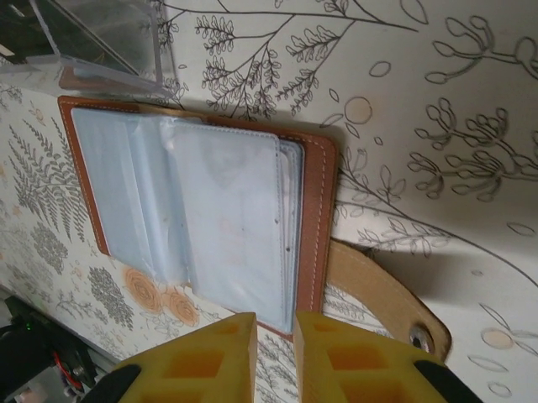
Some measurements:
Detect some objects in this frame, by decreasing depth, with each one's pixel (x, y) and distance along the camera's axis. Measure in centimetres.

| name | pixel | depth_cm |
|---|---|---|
| brown leather card holder | [320, 153] | 11.3 |
| clear plastic box | [54, 47] | 10.3 |

